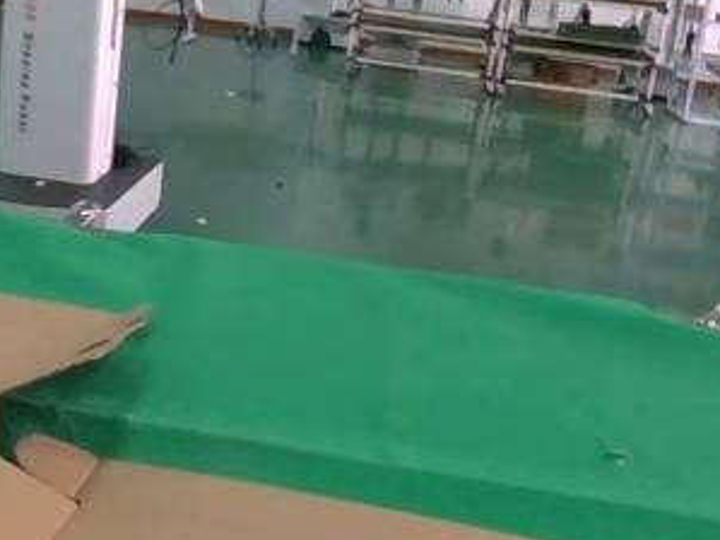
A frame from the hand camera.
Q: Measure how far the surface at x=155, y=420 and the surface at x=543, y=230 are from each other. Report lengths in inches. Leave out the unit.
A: 132.4
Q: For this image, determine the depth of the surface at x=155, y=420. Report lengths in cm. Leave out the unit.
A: 51.5
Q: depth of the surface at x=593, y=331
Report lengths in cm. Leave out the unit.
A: 73.9
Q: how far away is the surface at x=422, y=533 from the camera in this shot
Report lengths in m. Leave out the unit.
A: 0.465
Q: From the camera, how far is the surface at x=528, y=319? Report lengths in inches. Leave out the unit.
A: 29.3
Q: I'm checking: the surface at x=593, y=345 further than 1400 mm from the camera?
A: Nope
